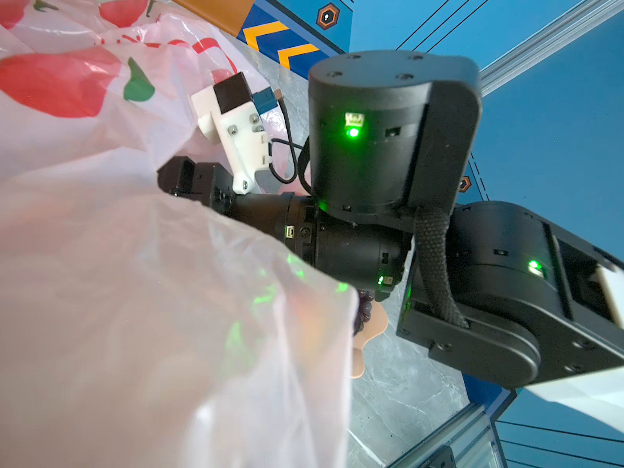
Under 7cm from the camera, point column 442, row 102?
No.
What's the camera's distance to point column 591, row 401? I need it in centimeters. Digits only.
13.3
I want to know how far point column 577, row 190 is from the camera. I need it in centimeters. Digits only.
61.3
For this image, determine the depth of point column 548, row 244. I need it in centimeters. Digits only.
14.4
How far off is point column 425, row 176 from whoever took this picture? I need it in centimeters. Digits only.
11.2
